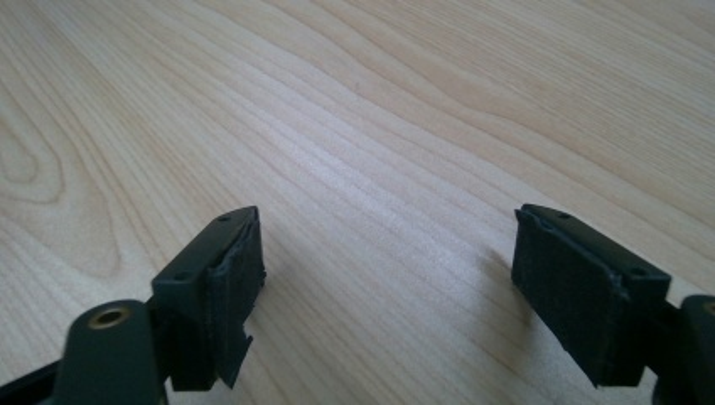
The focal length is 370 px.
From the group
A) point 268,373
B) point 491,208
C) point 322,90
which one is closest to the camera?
point 268,373

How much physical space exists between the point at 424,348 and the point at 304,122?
3.44 inches

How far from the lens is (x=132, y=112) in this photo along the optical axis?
0.14 metres

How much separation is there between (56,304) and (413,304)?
0.329 feet

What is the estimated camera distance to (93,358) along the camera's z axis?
0.168 feet

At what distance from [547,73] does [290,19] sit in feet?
0.37

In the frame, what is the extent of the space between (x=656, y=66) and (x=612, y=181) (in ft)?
0.22

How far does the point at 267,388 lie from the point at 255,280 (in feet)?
0.09

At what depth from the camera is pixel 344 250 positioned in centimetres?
11.0

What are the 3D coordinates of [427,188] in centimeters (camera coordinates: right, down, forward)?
(2.3, -0.5, 12.1)

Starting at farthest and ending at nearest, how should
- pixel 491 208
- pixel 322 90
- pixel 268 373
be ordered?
1. pixel 322 90
2. pixel 491 208
3. pixel 268 373

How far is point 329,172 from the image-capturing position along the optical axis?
124 mm

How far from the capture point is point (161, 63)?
153mm

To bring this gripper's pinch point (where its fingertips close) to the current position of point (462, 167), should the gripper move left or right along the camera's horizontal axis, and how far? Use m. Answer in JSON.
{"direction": "right", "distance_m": 0.027}

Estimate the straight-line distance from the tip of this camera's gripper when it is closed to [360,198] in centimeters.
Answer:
1.3

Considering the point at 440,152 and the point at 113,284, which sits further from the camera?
the point at 440,152

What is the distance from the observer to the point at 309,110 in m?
0.14

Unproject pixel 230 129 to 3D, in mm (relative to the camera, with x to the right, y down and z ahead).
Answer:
(-47, -27, 134)

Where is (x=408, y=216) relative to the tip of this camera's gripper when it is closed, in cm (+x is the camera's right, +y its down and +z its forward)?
(0.8, -0.2, 0.3)

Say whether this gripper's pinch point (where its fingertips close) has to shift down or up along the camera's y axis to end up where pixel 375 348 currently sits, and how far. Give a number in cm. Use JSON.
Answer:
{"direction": "down", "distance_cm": 3.2}

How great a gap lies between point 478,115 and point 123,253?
5.05 inches

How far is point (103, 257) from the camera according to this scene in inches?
4.30

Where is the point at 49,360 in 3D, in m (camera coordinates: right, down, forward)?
(-0.081, 0.041, 0.096)

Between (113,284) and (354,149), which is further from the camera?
(354,149)

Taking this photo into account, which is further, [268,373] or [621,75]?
[621,75]

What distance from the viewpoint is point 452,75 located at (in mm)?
149

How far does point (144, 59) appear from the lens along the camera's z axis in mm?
154
